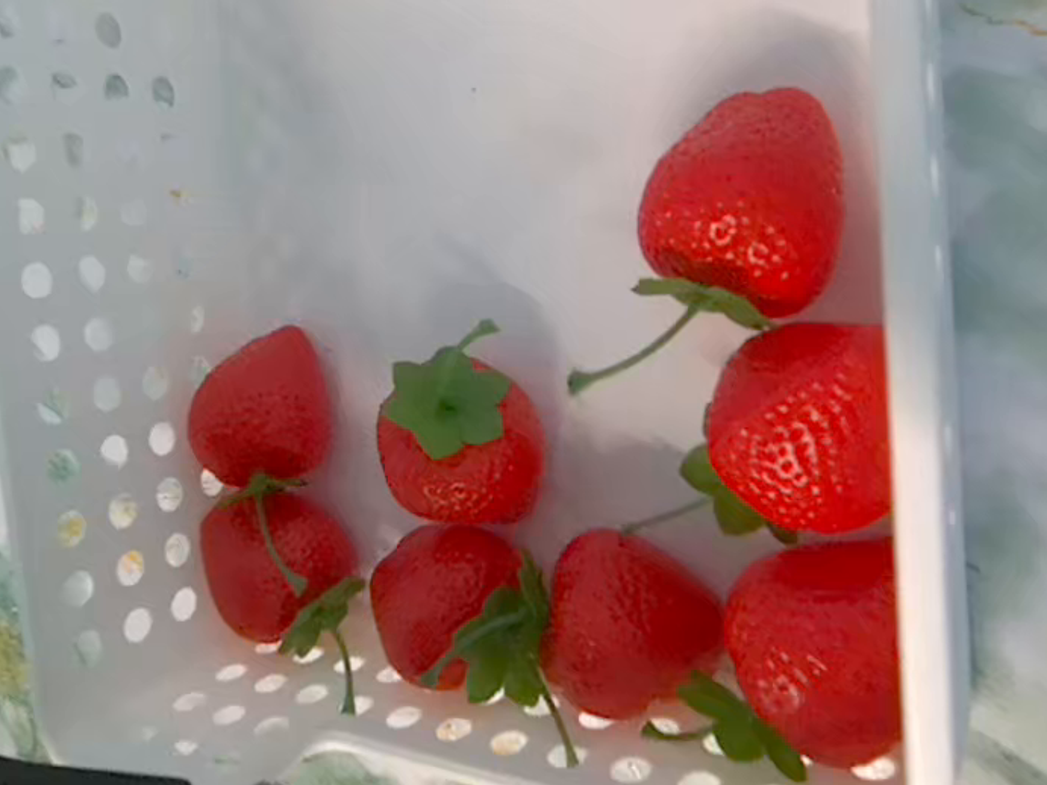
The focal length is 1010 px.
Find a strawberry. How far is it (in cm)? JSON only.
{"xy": [462, 452], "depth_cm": 23.6}
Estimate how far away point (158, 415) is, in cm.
28.0
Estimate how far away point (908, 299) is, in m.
0.130
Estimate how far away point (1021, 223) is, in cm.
18.8
